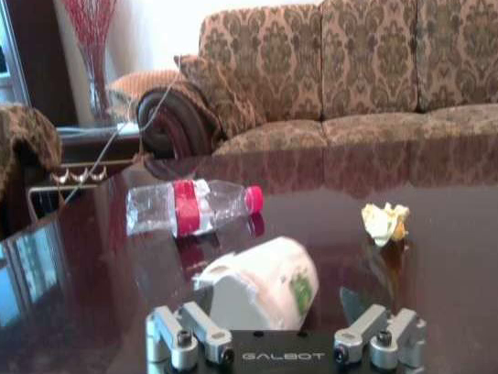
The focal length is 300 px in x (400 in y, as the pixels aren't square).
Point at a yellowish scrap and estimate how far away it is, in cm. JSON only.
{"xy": [384, 221], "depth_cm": 33.9}
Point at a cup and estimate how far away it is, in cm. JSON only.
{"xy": [261, 280], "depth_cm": 19.2}
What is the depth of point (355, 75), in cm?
167.1
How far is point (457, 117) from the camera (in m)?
1.295
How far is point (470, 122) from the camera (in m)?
1.170
